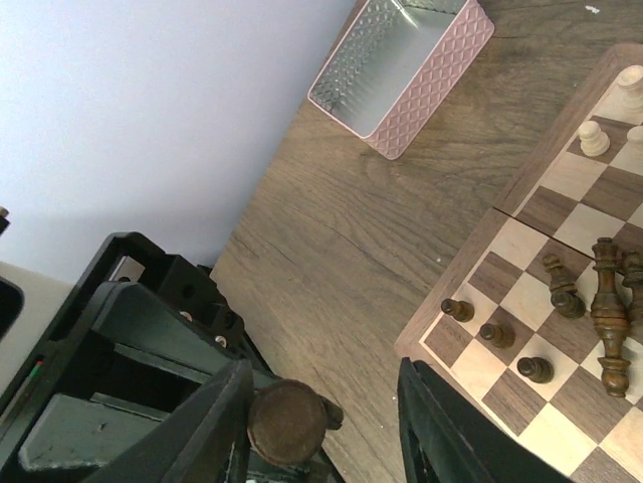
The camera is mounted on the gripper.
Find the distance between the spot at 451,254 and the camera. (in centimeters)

35.1 cm

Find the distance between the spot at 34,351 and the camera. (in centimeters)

12.7 cm

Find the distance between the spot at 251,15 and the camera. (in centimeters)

61.3 cm

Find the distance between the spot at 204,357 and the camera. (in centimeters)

11.3 cm

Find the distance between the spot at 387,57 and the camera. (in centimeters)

51.2 cm

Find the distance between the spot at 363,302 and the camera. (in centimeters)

40.7 cm

